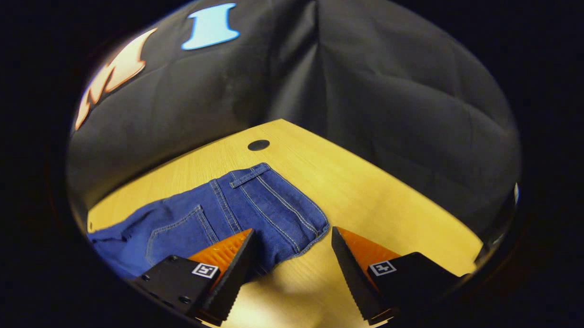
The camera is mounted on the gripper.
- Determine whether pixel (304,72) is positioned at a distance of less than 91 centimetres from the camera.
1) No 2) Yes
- 2
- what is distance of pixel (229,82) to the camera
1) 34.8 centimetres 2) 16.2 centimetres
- 1
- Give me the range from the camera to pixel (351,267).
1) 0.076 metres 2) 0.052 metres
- 1
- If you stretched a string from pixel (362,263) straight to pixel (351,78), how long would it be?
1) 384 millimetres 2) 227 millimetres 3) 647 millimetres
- 3
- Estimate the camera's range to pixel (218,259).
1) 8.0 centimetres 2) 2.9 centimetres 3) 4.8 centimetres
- 1
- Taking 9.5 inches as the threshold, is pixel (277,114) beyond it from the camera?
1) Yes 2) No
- 1
